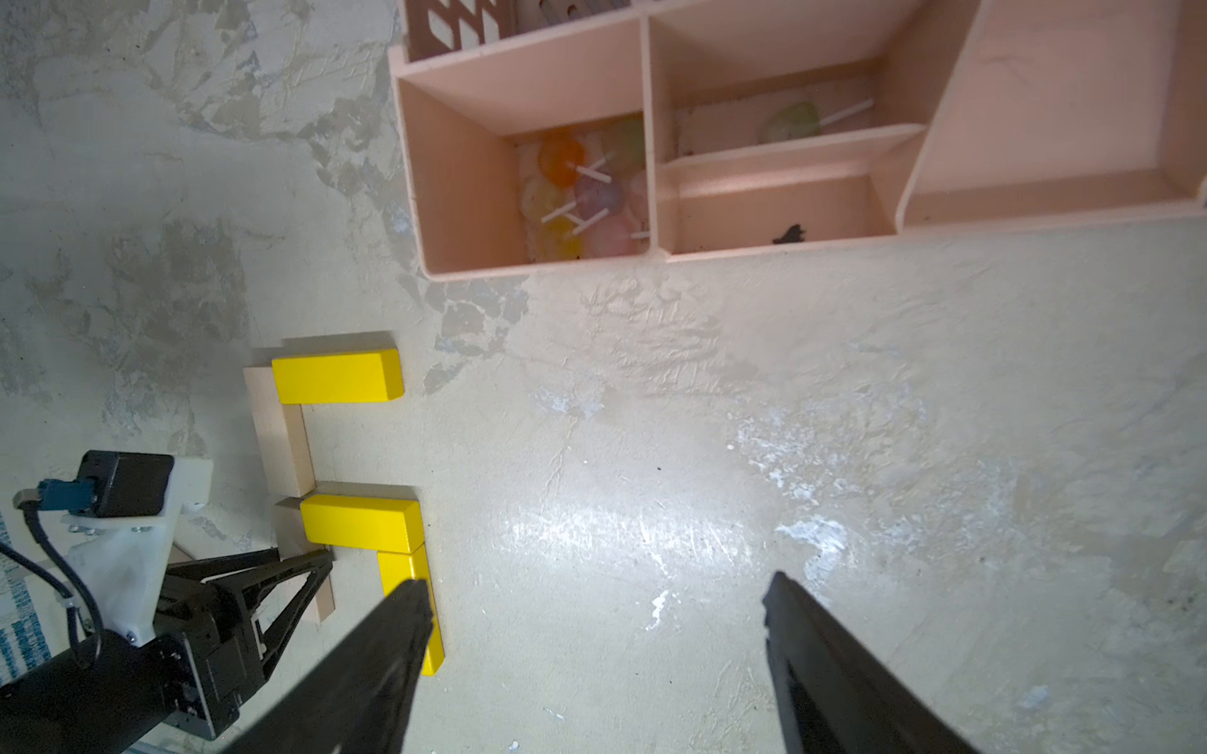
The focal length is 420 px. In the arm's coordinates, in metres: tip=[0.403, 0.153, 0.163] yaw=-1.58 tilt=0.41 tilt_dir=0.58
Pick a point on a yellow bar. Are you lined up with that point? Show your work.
Yellow bar: at (337, 377)
Spot straight below the gripper: (661, 437)
Gap right in the image ≈ -0.209 m
Gap up in the image ≈ 0.024 m
Image right, in the arm's axes = (cos(yaw), sin(yaw)) = (cos(-1.58), sin(-1.58)) = (-0.009, -1.000)
Image up, in the arm's axes = (-sin(yaw), cos(yaw)) = (1.000, -0.009)
Move = gap right × image right + gap up × image up = -0.209 × (-0.009, -1.000) + 0.024 × (1.000, -0.009) = (0.026, 0.209) m
Goal = tip + move = (0.403, 0.153) + (0.026, 0.209) = (0.429, 0.362) m
Distance to move = √(0.026² + 0.209²) = 0.211 m
Lined up (within 0.02 m)? 0.211 ≥ 0.02, so no
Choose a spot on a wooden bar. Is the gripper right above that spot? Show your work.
Wooden bar: at (280, 437)
Spot straight below the gripper: (661, 437)
Gap right in the image ≈ -0.270 m
Gap up in the image ≈ -0.019 m
Image right, in the arm's axes = (cos(yaw), sin(yaw)) = (cos(-1.58), sin(-1.58)) = (-0.009, -1.000)
Image up, in the arm's axes = (-sin(yaw), cos(yaw)) = (1.000, -0.009)
Move = gap right × image right + gap up × image up = -0.270 × (-0.009, -1.000) + (-0.019) × (1.000, -0.009) = (-0.017, 0.270) m
Goal = tip + move = (0.403, 0.153) + (-0.017, 0.270) = (0.386, 0.423) m
Distance to move = √((-0.017)² + 0.270²) = 0.271 m
Lined up (within 0.02 m)? 0.271 ≥ 0.02, so no
